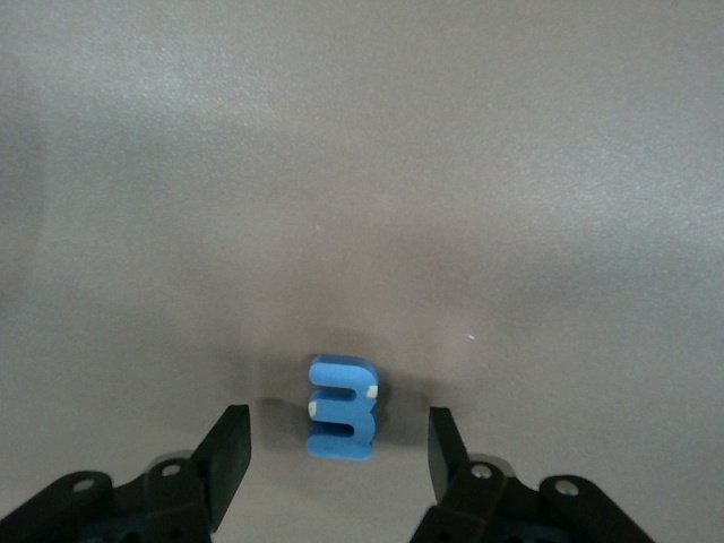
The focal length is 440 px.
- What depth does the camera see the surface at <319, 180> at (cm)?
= 14.3
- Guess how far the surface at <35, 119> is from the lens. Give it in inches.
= 5.7
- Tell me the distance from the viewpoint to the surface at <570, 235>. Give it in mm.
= 142
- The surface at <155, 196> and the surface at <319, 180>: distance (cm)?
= 5.6
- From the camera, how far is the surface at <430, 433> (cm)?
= 15.0
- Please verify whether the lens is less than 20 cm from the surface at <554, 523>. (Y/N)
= Y
